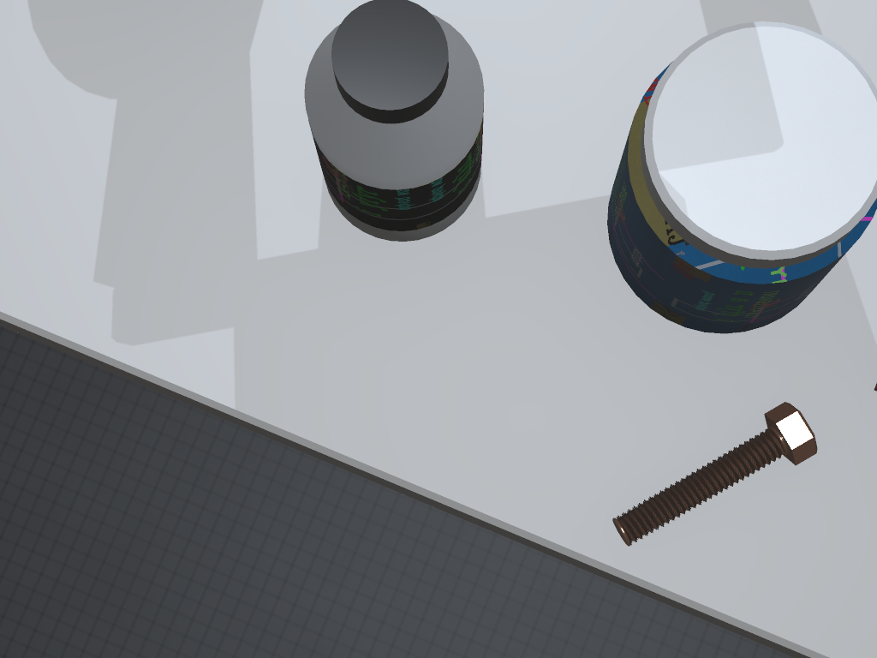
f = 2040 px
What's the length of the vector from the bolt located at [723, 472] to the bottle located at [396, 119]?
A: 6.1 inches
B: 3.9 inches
A
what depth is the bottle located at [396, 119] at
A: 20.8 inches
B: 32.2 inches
A
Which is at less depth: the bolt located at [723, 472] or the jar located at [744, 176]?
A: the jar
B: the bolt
A
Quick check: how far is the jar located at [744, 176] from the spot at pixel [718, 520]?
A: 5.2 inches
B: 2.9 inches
A
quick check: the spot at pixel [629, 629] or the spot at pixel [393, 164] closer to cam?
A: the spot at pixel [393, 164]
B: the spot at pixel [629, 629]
A
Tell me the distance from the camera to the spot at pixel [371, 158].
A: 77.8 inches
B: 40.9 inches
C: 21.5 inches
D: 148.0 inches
C
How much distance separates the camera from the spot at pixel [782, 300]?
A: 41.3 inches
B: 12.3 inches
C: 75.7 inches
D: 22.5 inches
D
